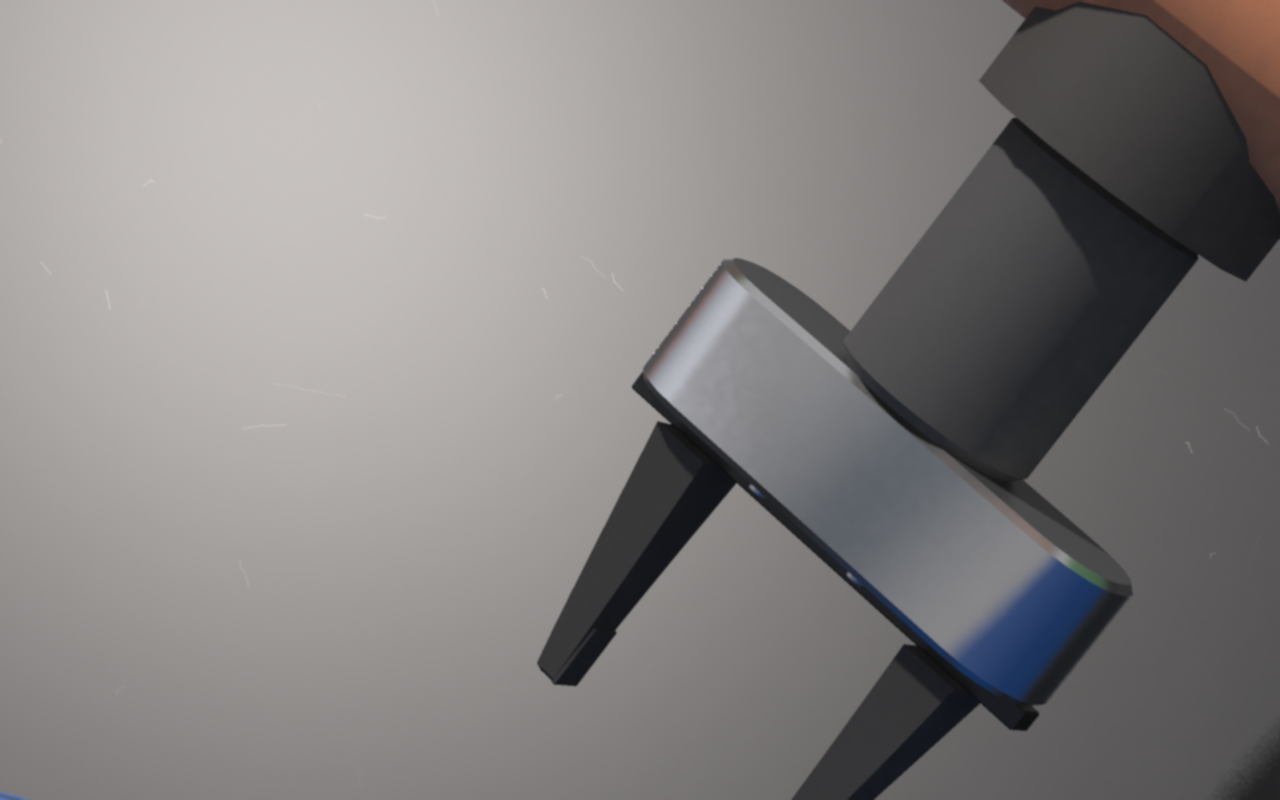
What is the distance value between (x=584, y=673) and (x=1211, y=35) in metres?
0.235

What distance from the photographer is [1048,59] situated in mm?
822

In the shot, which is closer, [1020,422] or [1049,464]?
[1020,422]

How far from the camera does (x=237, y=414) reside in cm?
109.7

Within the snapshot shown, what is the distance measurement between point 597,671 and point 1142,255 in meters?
0.291

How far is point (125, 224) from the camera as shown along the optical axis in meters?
1.124

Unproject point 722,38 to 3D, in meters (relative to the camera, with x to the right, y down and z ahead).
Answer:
(0.027, -0.118, 1.151)

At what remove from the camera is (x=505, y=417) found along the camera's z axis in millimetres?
1096

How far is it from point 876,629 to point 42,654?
0.825 ft

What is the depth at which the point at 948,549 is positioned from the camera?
2.738 feet

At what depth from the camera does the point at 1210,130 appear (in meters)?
0.808

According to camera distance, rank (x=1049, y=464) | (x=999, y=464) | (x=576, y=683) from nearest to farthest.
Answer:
(x=999, y=464)
(x=576, y=683)
(x=1049, y=464)

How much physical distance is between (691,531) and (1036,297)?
12.1 cm

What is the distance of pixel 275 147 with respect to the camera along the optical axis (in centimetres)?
113.5

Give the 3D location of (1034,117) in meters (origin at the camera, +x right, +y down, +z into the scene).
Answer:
(0.091, -0.066, 0.820)

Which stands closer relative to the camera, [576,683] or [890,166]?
[576,683]

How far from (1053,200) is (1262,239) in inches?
1.99

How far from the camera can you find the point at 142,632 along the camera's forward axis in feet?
3.502

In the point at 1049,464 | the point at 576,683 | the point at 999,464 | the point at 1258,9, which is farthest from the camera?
the point at 1049,464

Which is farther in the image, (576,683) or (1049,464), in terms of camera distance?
(1049,464)

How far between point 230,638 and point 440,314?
0.407 ft

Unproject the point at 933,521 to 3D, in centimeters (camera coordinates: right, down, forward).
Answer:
(6.9, 2.9, 83.7)

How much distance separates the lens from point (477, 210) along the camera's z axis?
1.126 meters
